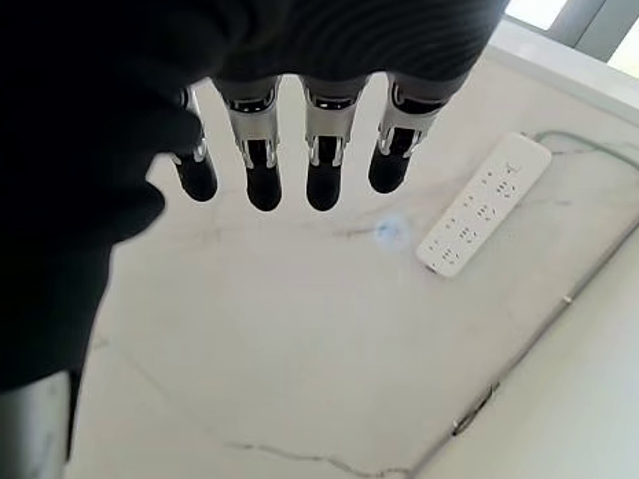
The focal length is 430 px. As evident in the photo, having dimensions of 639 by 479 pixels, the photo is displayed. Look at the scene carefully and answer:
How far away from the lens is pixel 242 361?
859 mm

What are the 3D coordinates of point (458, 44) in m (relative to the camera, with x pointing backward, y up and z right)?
(-0.087, 0.037, 0.026)

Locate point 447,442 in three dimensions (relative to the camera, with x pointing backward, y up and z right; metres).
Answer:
(-0.712, -0.335, 0.208)

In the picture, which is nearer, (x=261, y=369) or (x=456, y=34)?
(x=456, y=34)

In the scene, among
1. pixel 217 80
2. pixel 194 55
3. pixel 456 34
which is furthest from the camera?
pixel 217 80

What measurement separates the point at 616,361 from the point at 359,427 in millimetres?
482

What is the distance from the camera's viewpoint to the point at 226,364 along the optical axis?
87.4 cm

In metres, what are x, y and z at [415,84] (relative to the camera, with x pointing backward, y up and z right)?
(-0.114, 0.039, 0.024)

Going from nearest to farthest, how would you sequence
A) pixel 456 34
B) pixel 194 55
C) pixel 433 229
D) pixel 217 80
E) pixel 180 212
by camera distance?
pixel 194 55 < pixel 456 34 < pixel 217 80 < pixel 433 229 < pixel 180 212

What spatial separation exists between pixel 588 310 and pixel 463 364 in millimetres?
209

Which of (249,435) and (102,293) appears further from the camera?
(249,435)

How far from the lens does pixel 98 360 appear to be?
1016 mm

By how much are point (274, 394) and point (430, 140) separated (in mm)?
547

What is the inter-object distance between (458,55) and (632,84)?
2.253 feet

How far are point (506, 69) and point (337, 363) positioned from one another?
546mm

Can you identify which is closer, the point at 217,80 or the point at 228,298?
the point at 217,80

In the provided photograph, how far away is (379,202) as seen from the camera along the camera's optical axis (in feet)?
2.465

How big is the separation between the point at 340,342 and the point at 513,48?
54.8 centimetres

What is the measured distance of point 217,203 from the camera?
868 millimetres

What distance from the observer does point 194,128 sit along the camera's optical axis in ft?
0.207

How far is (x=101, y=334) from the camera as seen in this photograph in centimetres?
100.7

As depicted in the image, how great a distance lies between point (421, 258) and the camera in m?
0.705

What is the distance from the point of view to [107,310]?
99.4 centimetres
